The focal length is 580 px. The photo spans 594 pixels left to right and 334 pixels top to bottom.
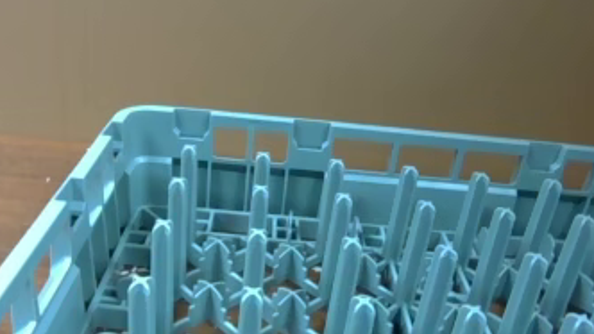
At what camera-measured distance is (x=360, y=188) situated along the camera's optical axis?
47.4cm

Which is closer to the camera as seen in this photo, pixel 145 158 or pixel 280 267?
pixel 280 267

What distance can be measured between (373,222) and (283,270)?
0.338 feet

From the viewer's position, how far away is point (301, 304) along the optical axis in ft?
1.22

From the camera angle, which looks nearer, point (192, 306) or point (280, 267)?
point (192, 306)

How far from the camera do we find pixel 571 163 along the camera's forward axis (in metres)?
0.49

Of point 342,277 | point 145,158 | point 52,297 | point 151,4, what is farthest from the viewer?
point 151,4

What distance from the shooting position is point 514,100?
1.965 feet

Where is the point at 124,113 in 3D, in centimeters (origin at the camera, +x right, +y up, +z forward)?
(-12.9, 4.0, 42.9)

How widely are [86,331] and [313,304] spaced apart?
0.15m

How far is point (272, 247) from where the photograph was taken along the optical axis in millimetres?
447

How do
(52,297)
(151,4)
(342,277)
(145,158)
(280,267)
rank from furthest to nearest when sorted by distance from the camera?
(151,4) → (145,158) → (280,267) → (342,277) → (52,297)

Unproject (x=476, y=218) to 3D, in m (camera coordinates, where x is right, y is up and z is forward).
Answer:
(0.140, -0.041, 0.458)

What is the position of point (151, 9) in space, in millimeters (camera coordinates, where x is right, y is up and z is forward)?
(-141, 152, 558)

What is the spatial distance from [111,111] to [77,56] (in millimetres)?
65

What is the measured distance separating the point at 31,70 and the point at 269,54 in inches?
9.63

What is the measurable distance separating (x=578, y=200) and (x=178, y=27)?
39.2 cm

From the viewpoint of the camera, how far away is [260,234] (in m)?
0.39

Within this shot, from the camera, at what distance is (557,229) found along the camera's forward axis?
19.23 inches

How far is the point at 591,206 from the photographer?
0.49 metres

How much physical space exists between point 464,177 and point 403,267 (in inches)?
4.98

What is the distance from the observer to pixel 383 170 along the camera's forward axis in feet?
1.58

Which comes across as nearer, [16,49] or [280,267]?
[280,267]
